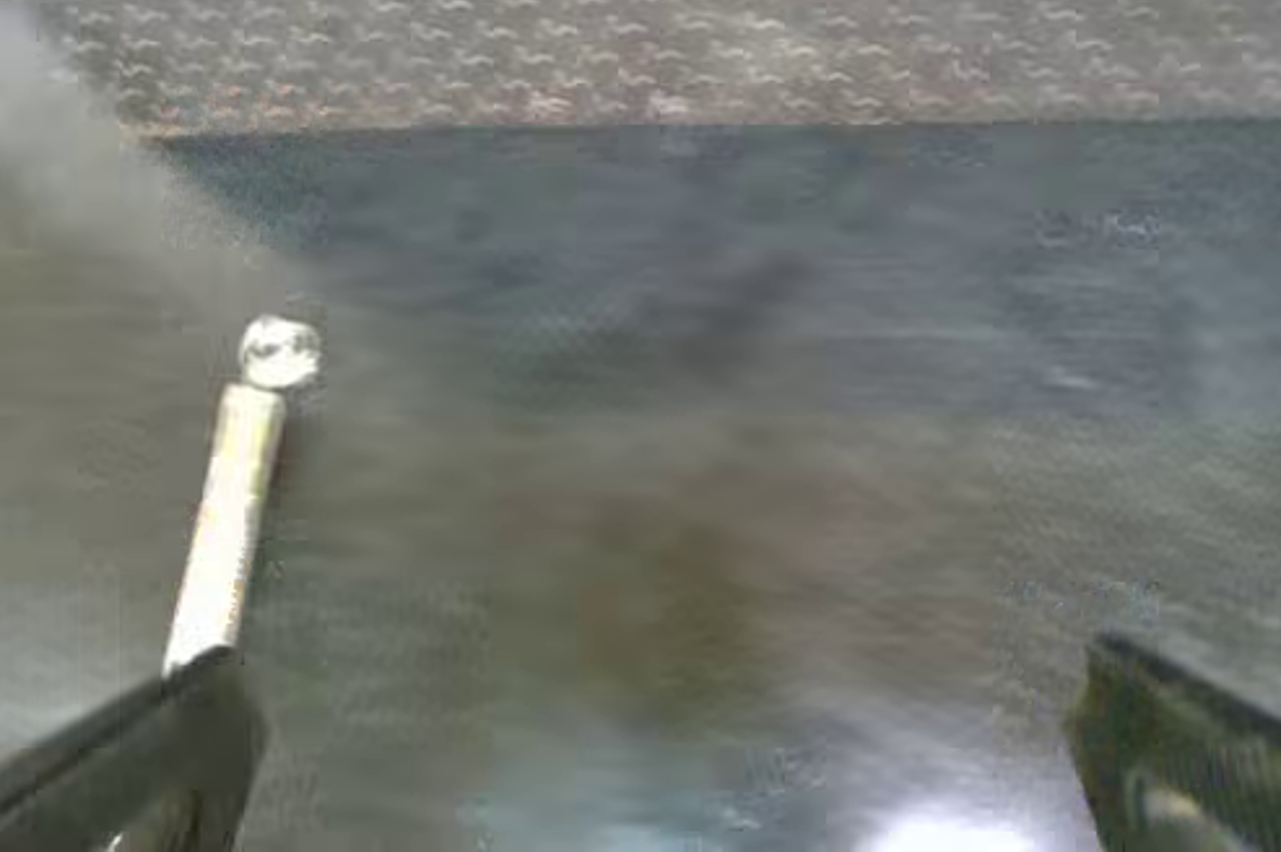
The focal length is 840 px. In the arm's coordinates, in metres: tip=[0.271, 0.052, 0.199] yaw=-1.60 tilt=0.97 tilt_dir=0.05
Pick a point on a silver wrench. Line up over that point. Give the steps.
Silver wrench: pixel (227, 533)
Spot straight below the gripper: (711, 799)
Gap right in the image ≈ -0.183 m
Gap up in the image ≈ 0.085 m
Image right, in the arm's axes = (cos(yaw), sin(yaw)) = (cos(-1.60), sin(-1.60)) = (-0.029, -1.000)
Image up, in the arm's axes = (-sin(yaw), cos(yaw)) = (1.000, -0.029)
Move = gap right × image right + gap up × image up = -0.183 × (-0.029, -1.000) + 0.085 × (1.000, -0.029) = (0.090, 0.181) m
Target = tip + move = (0.271, 0.052) + (0.090, 0.181) = (0.361, 0.233) m
Distance to move = √(0.090² + 0.181²) = 0.202 m
Lined up before moving (within 0.02 m)? 0.202 ≥ 0.02, so no
